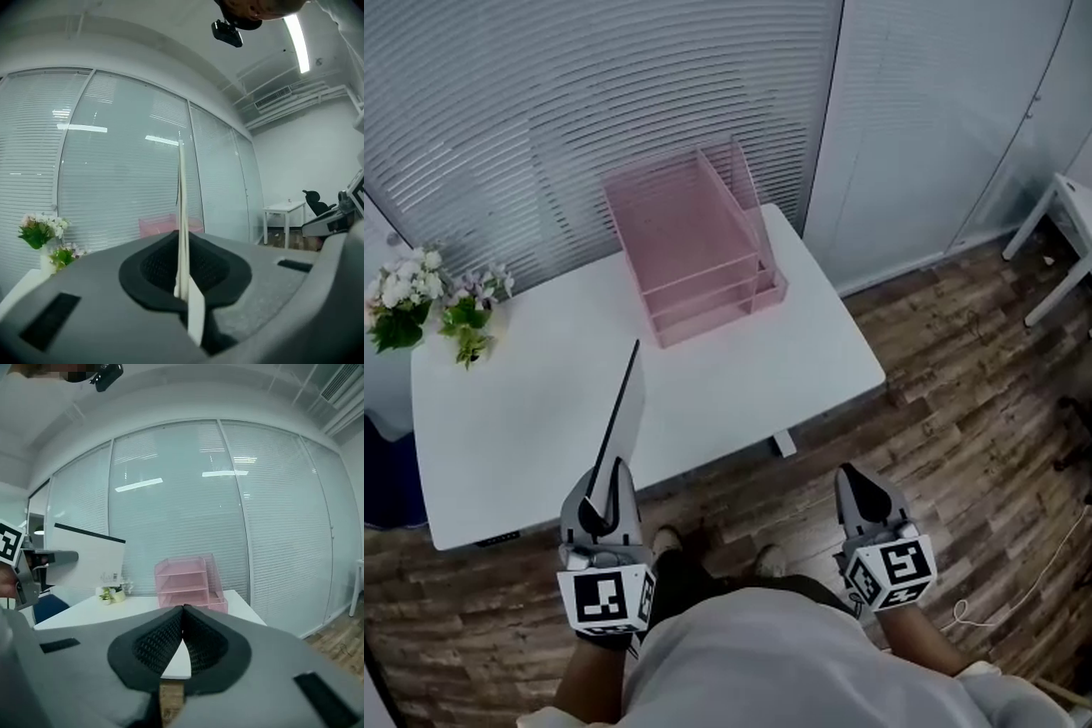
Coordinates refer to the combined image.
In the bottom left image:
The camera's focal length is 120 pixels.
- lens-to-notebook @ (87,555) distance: 24 centimeters
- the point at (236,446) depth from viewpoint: 81 centimeters
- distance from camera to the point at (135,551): 87 centimeters
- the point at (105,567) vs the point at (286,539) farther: The point at (286,539)
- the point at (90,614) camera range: 55 centimeters
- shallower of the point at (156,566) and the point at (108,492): The point at (156,566)
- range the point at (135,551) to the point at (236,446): 126 centimeters
